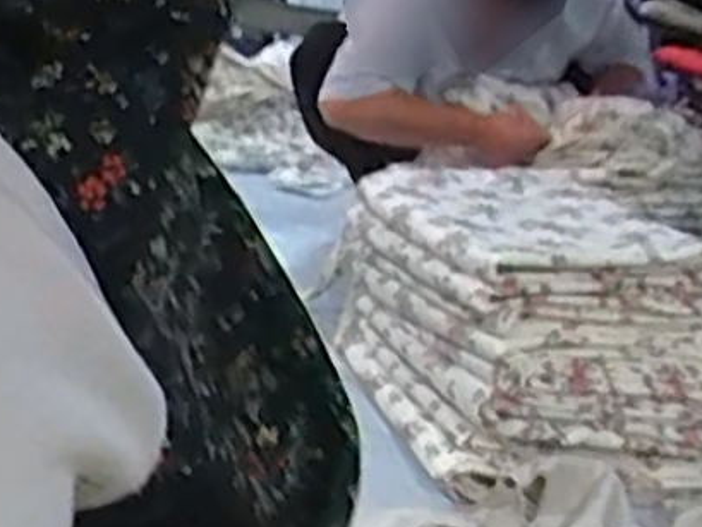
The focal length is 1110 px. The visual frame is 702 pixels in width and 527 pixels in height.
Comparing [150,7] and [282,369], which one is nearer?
[150,7]

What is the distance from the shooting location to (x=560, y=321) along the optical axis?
3.236 ft

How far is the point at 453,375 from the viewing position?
1.049 metres

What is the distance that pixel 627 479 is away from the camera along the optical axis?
1.031 metres

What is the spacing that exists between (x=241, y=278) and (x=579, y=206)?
0.918 meters

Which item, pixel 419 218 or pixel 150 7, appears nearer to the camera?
pixel 150 7

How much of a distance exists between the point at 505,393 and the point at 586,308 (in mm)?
108

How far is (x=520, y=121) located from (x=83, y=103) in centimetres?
145.5

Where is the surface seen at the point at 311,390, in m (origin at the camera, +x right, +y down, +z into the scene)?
(-0.011, 0.037, 0.321)

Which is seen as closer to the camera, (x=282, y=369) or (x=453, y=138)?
(x=282, y=369)

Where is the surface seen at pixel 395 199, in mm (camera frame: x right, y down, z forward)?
(50, -71, 1234)

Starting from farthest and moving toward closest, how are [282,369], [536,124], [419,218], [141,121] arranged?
[536,124] > [419,218] > [282,369] > [141,121]

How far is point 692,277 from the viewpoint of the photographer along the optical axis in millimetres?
1025

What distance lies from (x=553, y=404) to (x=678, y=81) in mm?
2013

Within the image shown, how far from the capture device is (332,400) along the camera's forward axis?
31.4 centimetres

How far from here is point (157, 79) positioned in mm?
212

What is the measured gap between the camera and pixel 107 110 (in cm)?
20.6

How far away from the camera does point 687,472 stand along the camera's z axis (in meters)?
1.052

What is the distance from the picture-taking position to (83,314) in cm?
18.3

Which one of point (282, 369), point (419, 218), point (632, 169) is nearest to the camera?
point (282, 369)

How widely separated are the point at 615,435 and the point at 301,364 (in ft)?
2.444

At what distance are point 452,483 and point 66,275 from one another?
86.5cm

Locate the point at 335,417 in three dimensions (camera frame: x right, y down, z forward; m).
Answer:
(-0.004, 0.043, 0.312)
